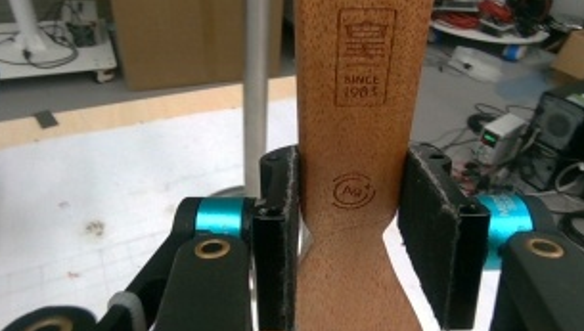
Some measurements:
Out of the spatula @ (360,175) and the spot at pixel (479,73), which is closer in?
the spatula @ (360,175)
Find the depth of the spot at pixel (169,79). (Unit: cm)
around 194.9 centimeters
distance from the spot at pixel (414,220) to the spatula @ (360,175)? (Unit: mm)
around 15 millimeters
